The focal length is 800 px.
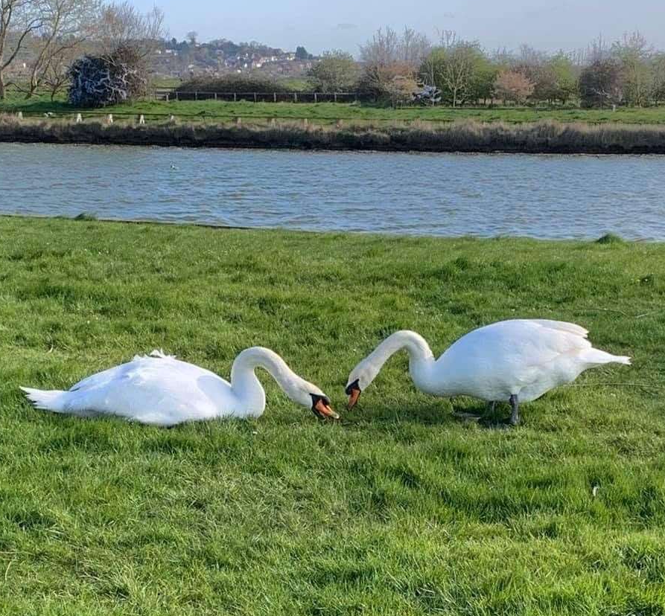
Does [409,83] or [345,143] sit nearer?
[345,143]

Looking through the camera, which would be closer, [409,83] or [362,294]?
[362,294]

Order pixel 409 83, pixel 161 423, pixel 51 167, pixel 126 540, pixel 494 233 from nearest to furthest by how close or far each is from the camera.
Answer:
pixel 126 540 → pixel 161 423 → pixel 494 233 → pixel 51 167 → pixel 409 83

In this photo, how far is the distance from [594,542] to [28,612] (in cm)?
283

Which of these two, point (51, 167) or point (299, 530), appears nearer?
point (299, 530)

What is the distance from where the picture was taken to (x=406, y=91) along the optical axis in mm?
70112

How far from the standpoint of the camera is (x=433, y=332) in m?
8.95

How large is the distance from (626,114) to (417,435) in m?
57.8

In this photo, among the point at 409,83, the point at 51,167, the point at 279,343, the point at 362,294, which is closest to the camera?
the point at 279,343

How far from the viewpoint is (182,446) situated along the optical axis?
563 centimetres

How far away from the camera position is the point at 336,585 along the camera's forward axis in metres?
3.87

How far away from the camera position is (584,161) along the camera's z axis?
42.5m

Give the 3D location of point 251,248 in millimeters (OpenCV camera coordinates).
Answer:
(-1376, -1016, 13596)

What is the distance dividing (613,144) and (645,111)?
17.7m

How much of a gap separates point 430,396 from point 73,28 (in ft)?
248

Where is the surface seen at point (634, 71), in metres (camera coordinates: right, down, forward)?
(25.60, -20.07, 68.42)

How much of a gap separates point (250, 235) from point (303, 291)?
20.4 ft

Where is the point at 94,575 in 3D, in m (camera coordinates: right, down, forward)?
(-1.19, 1.33, 3.99)

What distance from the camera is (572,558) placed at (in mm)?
4056

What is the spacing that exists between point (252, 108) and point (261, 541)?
62430 mm

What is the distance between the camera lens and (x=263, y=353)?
21.0 ft

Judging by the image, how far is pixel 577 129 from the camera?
4748 cm

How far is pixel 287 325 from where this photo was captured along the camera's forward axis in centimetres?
912
